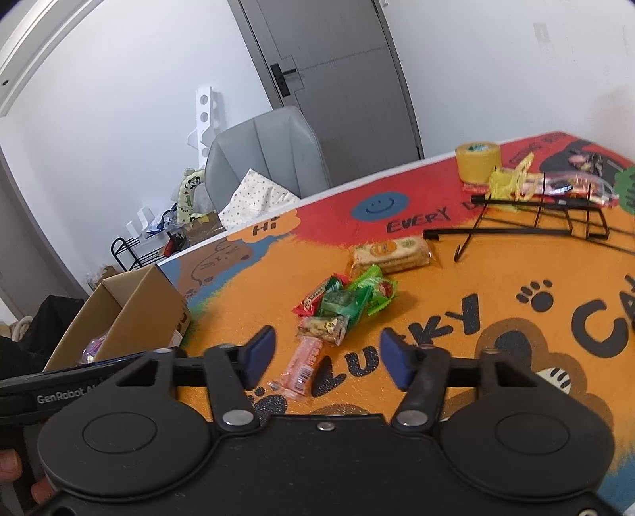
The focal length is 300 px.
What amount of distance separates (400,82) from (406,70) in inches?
5.21

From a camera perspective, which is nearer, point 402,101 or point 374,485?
point 374,485

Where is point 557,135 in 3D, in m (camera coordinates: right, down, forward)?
(0.542, -0.296, 0.490)

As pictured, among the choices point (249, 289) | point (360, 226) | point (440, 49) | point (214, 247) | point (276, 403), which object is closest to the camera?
point (276, 403)

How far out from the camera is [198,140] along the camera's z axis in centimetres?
168.0

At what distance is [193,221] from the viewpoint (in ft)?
5.693

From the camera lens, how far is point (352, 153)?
1936 mm

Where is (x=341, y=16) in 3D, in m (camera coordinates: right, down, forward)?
(0.101, -1.539, 1.385)

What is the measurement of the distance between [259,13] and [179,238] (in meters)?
1.698

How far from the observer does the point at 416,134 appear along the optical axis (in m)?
1.865

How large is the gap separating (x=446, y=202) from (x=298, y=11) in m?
1.768

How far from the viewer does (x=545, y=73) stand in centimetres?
50.2

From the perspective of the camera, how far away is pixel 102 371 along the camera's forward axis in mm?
112

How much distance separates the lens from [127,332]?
272 mm

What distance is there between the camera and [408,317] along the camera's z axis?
0.913 feet

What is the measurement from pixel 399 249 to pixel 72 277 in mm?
3143

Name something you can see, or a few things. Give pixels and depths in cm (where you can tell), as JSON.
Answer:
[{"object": "pink packet", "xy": [304, 367], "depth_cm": 25.0}, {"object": "long biscuit pack", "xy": [391, 254], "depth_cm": 32.5}, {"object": "clear nut packet", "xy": [324, 328]}, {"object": "yellow tape roll", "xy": [476, 161], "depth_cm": 40.3}, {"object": "red packet", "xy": [316, 300], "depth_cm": 31.5}, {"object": "black wire rack", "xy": [533, 232]}]

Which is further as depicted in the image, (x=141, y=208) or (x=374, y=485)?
(x=141, y=208)
